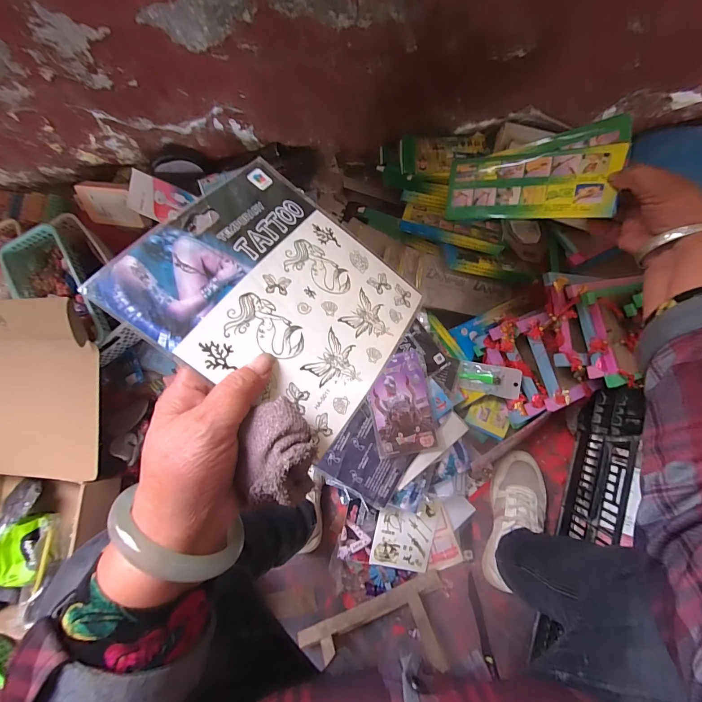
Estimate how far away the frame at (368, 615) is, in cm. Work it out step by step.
Edges: (296, 639), (434, 631)
Actual size: about 24.3 cm
Size in the image = sqrt((434 - 296)^2 + (639 - 631)^2) = 138 px
Focal length: about 350 px
Depth = focal length * actual size / size in the image = 350 * 24.3 / 138 = 61.6 cm
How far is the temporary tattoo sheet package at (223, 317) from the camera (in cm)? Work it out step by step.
Edges: (143, 235), (368, 395)
Actual size: about 19.3 cm
Size in the image = sqrt((368 - 143)^2 + (395 - 235)^2) = 276 px
Depth = focal length * actual size / size in the image = 350 * 19.3 / 276 = 24.5 cm
